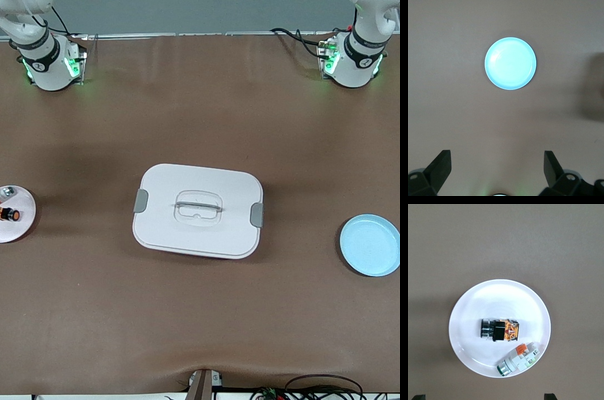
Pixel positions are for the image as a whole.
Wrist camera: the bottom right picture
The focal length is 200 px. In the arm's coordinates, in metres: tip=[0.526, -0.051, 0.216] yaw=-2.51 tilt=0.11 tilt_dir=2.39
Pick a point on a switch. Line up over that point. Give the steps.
Switch: pixel (499, 329)
Going straight down, the gripper lands at: (488, 334)
Offset right in the picture ≈ 0.020 m
Offset up in the picture ≈ 0.009 m
Picture right, in the arm's axes = (cos(yaw), sin(yaw)) = (cos(-2.51), sin(-2.51)) = (-0.807, -0.590)
Picture up, in the arm's axes = (-sin(yaw), cos(yaw)) = (0.590, -0.807)
Move = offset right × picture right + offset up × picture up = 0.020 × (-0.807, -0.590) + 0.009 × (0.590, -0.807) = (-0.011, -0.019) m
Goal = tip + move = (0.526, -0.051) + (-0.011, -0.019) = (0.515, -0.070) m
Length of the move = √((-0.011)² + (-0.019)²) = 0.022 m
Lined up to begin with (within 0.02 m)? 0.022 ≥ 0.02, so no
